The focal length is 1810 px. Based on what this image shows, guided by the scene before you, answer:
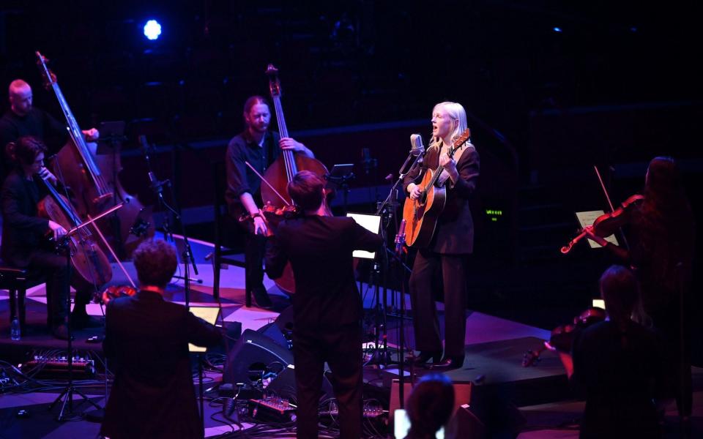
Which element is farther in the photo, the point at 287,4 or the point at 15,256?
the point at 287,4

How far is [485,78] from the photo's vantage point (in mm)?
23609

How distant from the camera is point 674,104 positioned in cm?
2411

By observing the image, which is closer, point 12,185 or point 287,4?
point 12,185

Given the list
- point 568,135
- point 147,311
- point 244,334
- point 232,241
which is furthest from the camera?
point 568,135

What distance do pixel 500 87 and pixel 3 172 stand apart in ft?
26.2

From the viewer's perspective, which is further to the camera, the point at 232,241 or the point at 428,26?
the point at 428,26

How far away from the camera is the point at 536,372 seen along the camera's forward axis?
11.0 m

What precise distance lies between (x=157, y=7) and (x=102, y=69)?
82.7 inches

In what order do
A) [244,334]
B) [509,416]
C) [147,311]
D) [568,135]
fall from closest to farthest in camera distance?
[147,311] < [509,416] < [244,334] < [568,135]

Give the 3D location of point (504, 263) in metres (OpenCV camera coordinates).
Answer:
(1.63, 0.47, 19.27)

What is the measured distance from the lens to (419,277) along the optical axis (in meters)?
11.0

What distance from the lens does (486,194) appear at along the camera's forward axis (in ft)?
63.9

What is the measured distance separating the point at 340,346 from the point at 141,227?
5.66 metres

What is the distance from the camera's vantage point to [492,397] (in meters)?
9.50

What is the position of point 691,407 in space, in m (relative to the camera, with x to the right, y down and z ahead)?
(1.84, 1.02, 9.79)

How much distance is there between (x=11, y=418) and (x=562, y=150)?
1266 centimetres

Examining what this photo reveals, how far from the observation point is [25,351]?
40.2 ft

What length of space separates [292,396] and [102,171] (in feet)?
13.1

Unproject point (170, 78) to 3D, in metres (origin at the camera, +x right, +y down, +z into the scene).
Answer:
(-2.22, -1.72, 22.09)

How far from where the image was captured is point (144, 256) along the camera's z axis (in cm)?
737

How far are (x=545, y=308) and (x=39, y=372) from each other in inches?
213

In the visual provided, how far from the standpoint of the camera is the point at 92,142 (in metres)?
14.6
